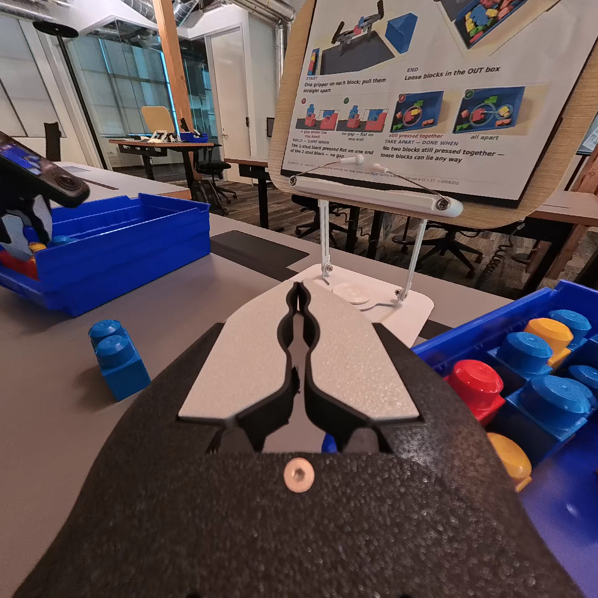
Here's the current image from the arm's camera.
Query: I want to know how far the point at (59, 181) is from the point at (167, 546).
[A] 444 millimetres
[B] 1138 millimetres
[C] 1822 millimetres
[D] 711 millimetres
Result: [A] 444 millimetres
Query: Which is at less depth: the point at (196, 306) or the point at (474, 101)?
[A] the point at (196, 306)
[B] the point at (474, 101)
Result: [B] the point at (474, 101)
Query: Determine the distance from the point at (496, 271) to the point at (243, 121).
[A] 12726 millimetres
[B] 3201 millimetres
[C] 5071 millimetres
[D] 8033 millimetres
Result: [C] 5071 millimetres
Query: Which is the closer of the two, the point at (496, 271) or the point at (261, 426)?
[A] the point at (496, 271)
[B] the point at (261, 426)
Result: [B] the point at (261, 426)
Query: Is the point at (243, 121) out past 3000 millimetres from the camera?
[A] Yes
[B] No
Result: [A] Yes
Query: The point at (167, 546) vs the point at (59, 181), which is nearer the lens?
[A] the point at (59, 181)
[B] the point at (167, 546)
Result: [B] the point at (167, 546)
